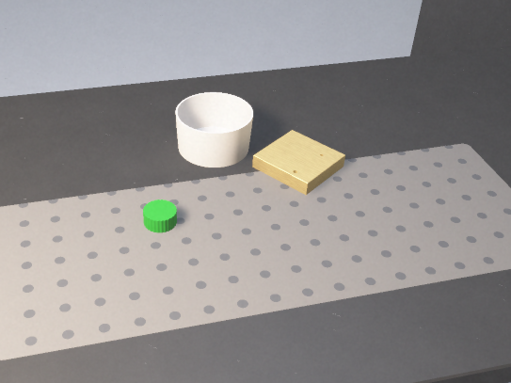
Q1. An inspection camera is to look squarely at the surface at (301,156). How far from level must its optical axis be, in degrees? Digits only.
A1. 90

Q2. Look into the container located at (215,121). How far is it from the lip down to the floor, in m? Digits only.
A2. 0.05

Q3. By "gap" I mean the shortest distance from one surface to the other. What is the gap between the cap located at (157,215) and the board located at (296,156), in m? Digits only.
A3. 0.14

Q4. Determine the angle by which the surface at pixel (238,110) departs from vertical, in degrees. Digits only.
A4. 3

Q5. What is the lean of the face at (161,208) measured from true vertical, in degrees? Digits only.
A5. 90

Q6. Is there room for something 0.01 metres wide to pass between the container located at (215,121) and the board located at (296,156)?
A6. yes

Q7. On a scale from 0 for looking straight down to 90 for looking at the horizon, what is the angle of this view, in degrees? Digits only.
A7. 52

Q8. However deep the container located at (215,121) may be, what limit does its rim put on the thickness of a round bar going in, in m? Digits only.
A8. 0.09

